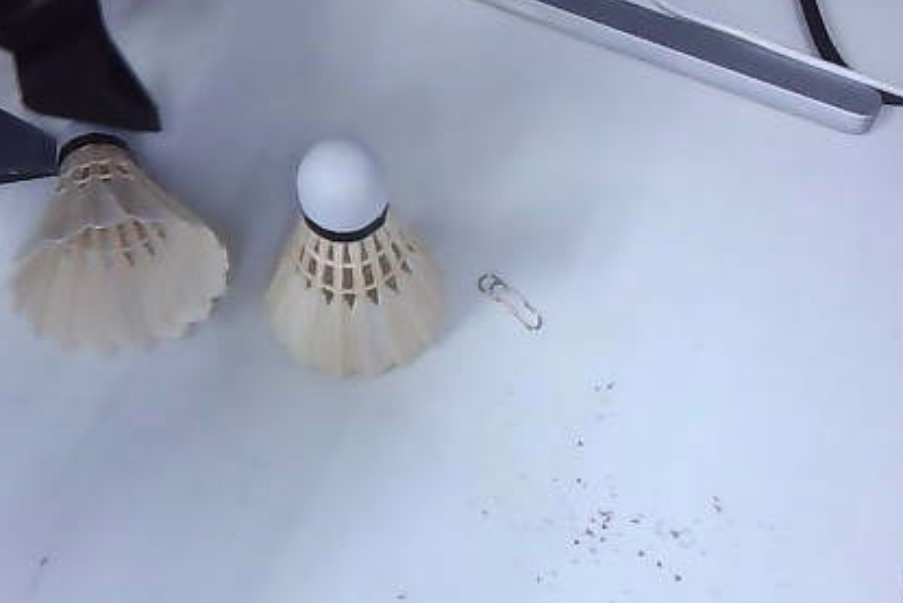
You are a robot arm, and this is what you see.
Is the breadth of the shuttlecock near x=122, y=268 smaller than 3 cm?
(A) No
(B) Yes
A

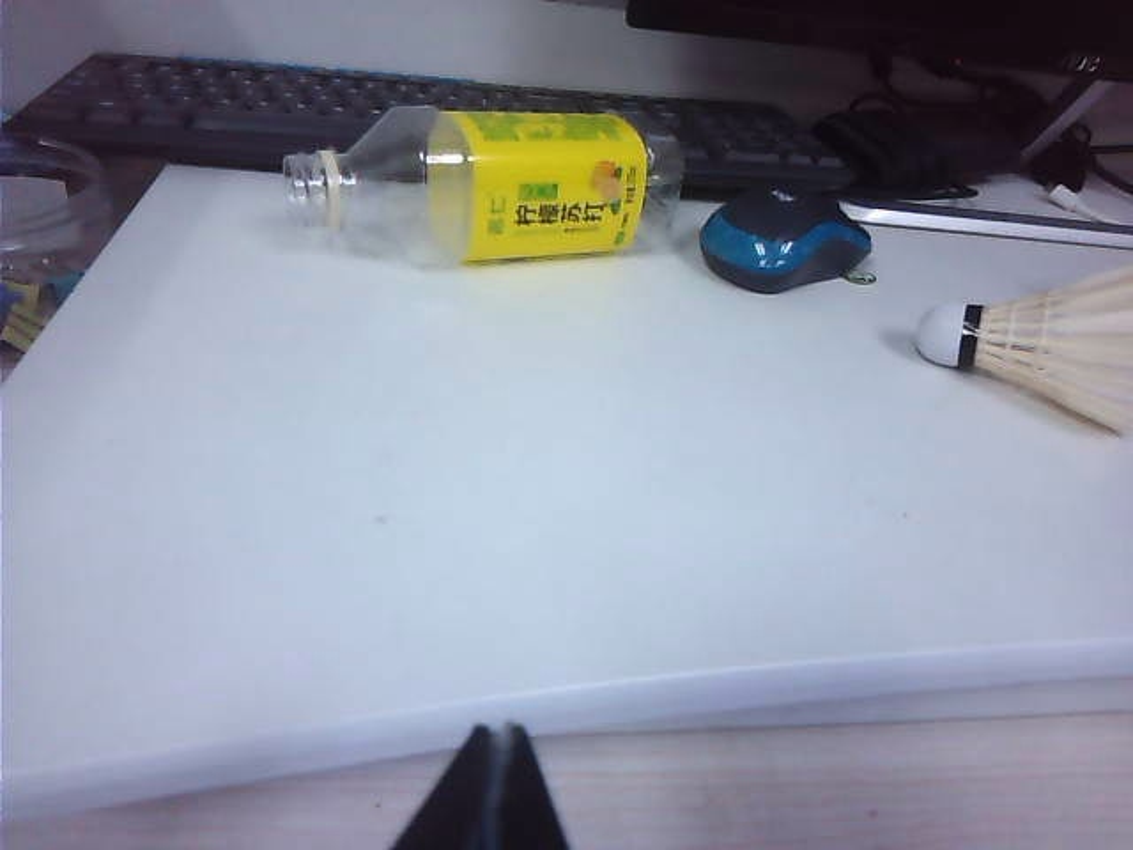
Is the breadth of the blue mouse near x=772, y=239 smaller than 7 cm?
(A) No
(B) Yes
B

